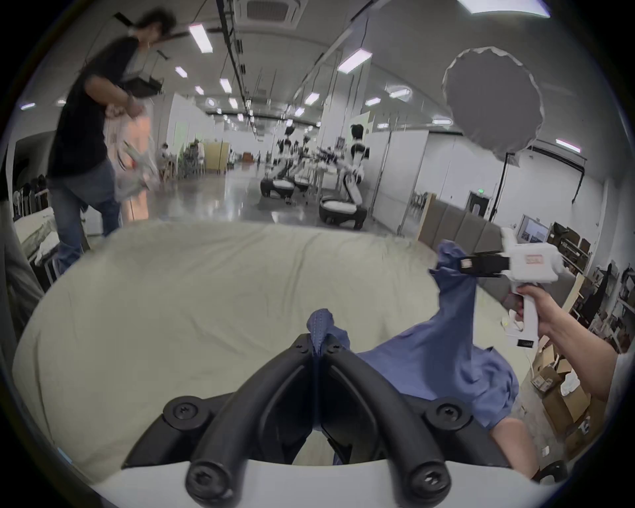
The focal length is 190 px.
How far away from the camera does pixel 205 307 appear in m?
0.396

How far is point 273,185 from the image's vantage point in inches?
142.72

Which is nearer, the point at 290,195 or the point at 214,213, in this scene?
the point at 214,213

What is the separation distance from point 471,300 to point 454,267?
81mm

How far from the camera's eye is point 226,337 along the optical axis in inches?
13.38

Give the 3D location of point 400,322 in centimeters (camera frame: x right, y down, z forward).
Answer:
(23.7, 19.5, 48.6)

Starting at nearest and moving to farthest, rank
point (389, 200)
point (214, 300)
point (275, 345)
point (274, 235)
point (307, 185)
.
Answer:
point (275, 345), point (214, 300), point (274, 235), point (389, 200), point (307, 185)

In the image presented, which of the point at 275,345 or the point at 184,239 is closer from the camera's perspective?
the point at 275,345

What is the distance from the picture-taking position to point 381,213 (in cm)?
337.6

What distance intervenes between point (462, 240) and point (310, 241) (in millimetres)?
931

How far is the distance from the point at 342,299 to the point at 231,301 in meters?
0.313

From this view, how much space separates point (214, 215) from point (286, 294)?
2.519 m

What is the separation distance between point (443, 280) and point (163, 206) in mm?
3815

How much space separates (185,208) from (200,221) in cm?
245.7

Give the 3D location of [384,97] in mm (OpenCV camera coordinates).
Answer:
(2934, -6949, 6014)

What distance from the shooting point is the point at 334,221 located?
2.743 metres

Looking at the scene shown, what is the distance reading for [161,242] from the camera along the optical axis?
1.964 feet

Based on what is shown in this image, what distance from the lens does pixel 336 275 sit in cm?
66.0

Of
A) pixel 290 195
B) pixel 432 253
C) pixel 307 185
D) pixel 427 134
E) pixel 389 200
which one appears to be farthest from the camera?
pixel 307 185

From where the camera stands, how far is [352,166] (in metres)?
2.392

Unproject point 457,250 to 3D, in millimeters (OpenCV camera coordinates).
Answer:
(309, -10, 342)

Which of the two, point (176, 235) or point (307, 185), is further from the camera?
point (307, 185)

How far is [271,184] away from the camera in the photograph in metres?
3.632
